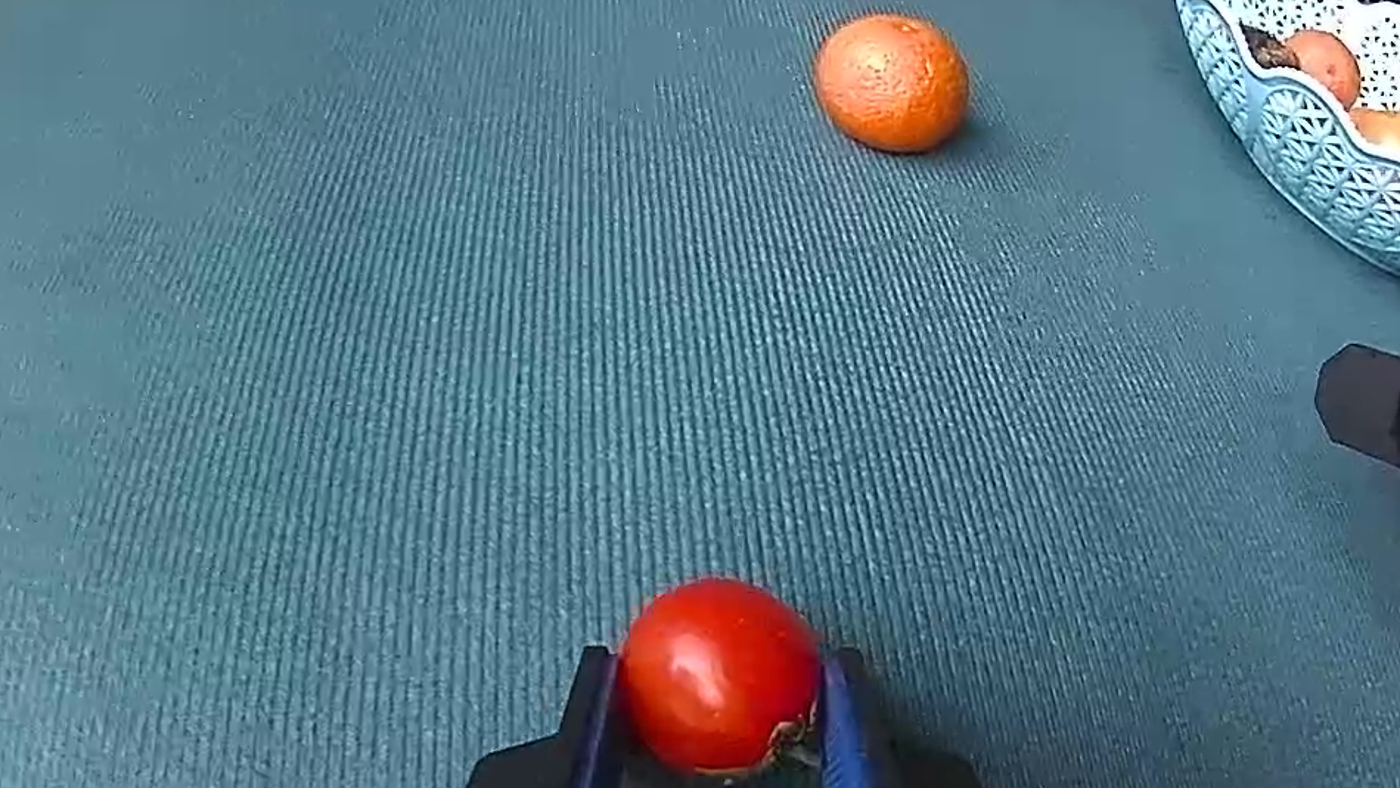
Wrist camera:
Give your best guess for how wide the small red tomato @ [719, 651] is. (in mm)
27 millimeters
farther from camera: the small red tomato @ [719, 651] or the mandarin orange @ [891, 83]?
the mandarin orange
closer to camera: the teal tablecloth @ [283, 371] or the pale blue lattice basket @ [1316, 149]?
the teal tablecloth
